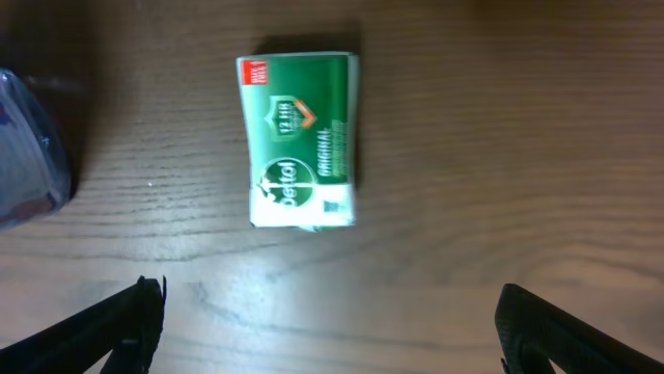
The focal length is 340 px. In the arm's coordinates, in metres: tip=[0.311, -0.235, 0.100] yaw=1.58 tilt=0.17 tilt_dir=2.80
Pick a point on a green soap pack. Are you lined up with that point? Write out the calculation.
Green soap pack: at (298, 86)
Spot straight below the gripper: (320, 212)
Gap right in the picture ≈ -0.009 m
Gap up in the picture ≈ 0.062 m
Picture right, in the arm's axes = (cos(yaw), sin(yaw)) = (cos(1.58), sin(1.58)) = (-0.009, 1.000)
Picture up, in the arm's axes = (-sin(yaw), cos(yaw)) = (-1.000, -0.009)
Move = gap right × picture right + gap up × picture up = -0.009 × (-0.009, 1.000) + 0.062 × (-1.000, -0.009) = (-0.062, -0.010) m
Target = tip + move = (0.311, -0.235) + (-0.062, -0.010) = (0.249, -0.245) m
Distance to move = √((-0.062)² + (-0.010)²) = 0.063 m
Lined up (within 0.02 m)? 0.063 ≥ 0.02, so no
